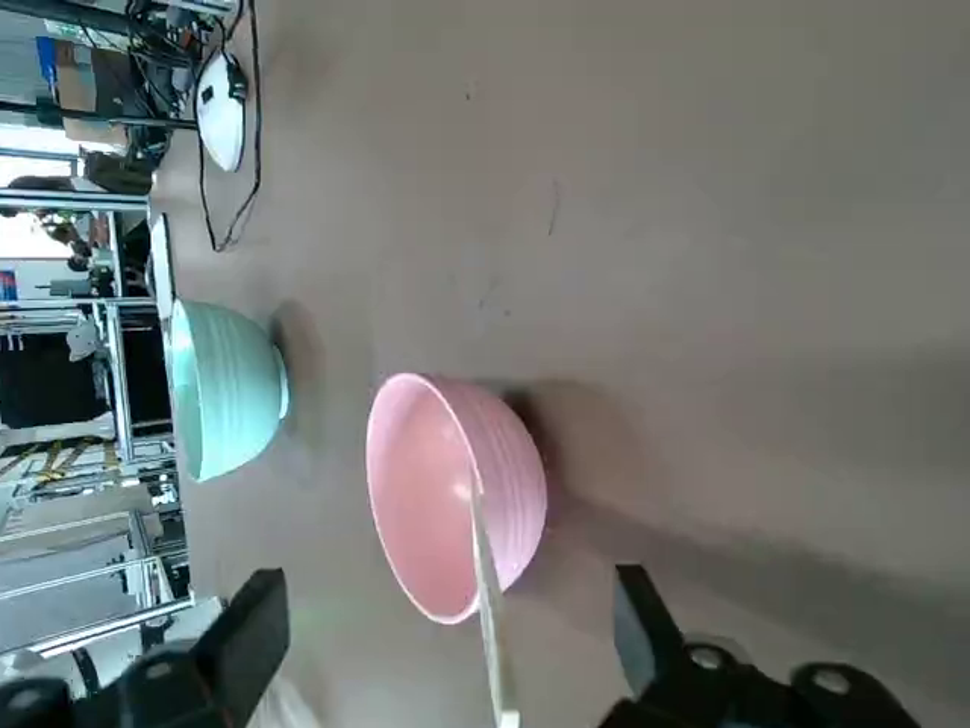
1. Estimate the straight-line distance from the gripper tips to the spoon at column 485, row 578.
4 cm
